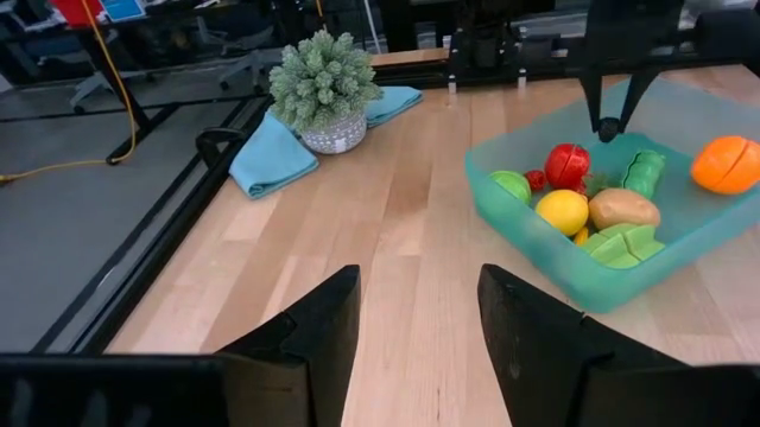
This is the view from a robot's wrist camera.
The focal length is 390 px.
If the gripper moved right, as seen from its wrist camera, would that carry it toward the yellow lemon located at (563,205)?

yes

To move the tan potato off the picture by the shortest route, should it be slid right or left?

right

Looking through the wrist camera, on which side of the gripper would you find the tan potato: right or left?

right

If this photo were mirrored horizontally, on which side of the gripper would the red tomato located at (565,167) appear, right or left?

left

